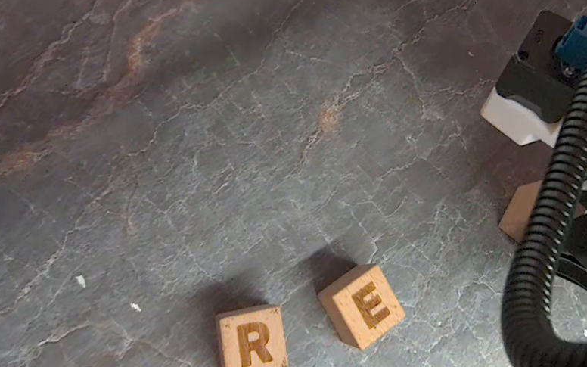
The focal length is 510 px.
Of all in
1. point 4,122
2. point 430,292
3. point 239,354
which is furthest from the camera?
point 430,292

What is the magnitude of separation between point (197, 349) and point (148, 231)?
0.204 feet

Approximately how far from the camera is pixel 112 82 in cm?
27.7

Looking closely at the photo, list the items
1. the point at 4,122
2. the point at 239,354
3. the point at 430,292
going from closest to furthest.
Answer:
the point at 239,354 < the point at 4,122 < the point at 430,292

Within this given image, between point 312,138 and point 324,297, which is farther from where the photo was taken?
point 312,138

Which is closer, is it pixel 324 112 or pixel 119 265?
pixel 119 265

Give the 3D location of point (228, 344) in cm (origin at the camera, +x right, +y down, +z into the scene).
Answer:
(-3.0, 7.0, 23.9)

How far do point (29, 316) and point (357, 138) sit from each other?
192 millimetres

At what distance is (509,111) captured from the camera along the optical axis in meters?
0.227

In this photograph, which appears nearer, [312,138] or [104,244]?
[104,244]

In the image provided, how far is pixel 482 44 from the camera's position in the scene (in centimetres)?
33.0

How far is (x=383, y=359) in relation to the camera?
0.931ft

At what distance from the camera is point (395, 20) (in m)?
0.319

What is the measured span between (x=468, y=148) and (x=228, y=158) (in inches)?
5.90

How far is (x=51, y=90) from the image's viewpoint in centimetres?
27.0

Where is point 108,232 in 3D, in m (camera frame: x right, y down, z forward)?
(-0.094, 0.023, 0.265)

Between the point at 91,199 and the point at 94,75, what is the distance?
0.062 m

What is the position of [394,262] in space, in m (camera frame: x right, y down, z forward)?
(0.059, 0.042, 0.294)

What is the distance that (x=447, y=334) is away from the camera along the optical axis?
294mm

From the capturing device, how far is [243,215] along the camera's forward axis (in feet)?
0.919

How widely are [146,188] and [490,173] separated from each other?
206 mm

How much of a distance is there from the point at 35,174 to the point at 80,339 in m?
0.080

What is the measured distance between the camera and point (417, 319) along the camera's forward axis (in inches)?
11.46
